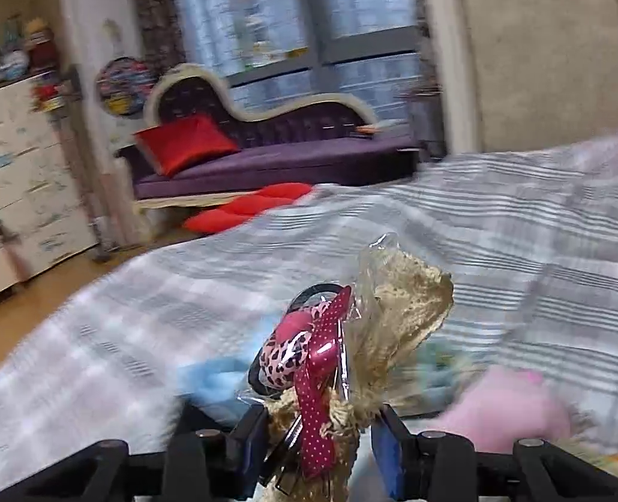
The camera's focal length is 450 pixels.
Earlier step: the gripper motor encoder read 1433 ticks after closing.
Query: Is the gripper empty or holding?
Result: Holding
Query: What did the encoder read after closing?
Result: 1433 ticks
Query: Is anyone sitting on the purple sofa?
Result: No, it's unoccupied
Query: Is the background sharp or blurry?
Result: Somewhat blurry
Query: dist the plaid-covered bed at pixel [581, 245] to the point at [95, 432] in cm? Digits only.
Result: 58.3
